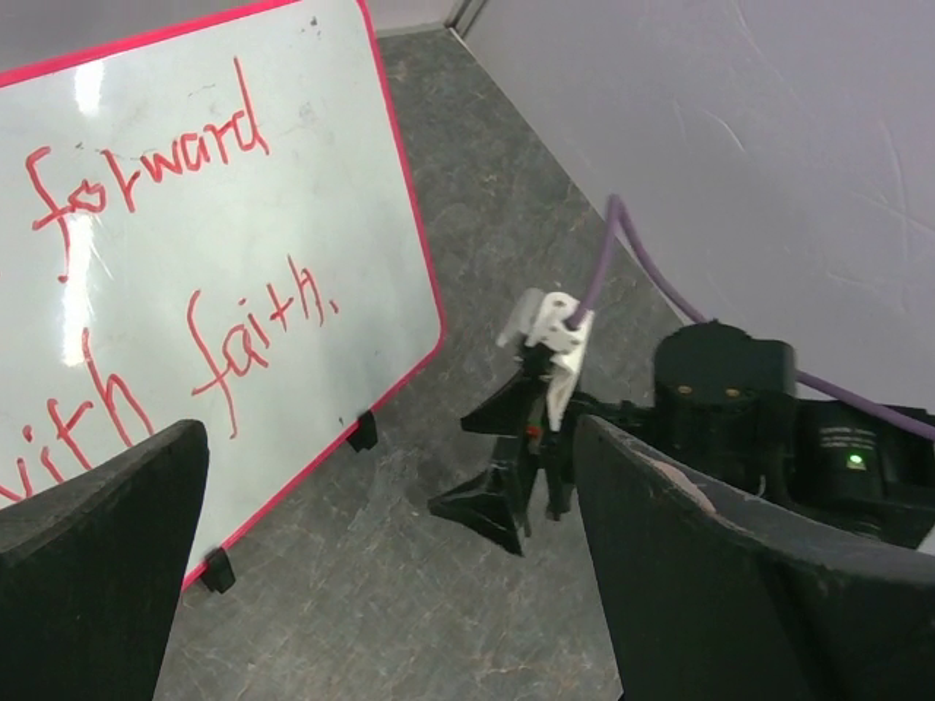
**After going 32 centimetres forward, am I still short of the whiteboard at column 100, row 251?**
no

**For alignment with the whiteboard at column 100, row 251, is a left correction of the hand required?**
yes

